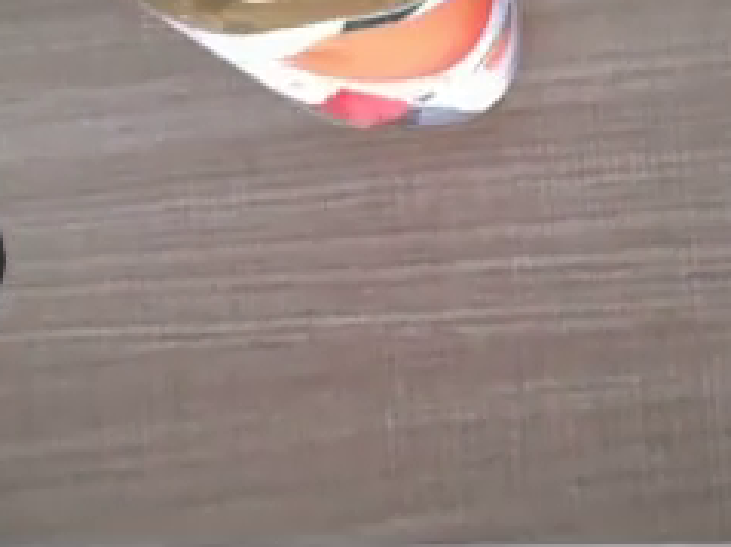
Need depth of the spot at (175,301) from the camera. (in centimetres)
Around 28.6 cm.
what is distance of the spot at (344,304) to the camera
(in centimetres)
Around 27.7 cm.
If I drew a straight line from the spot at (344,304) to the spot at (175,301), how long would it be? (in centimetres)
Around 5.0 cm.
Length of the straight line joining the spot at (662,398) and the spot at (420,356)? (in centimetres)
Around 6.3 cm.
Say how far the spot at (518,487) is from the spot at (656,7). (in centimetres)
Around 13.1 cm.
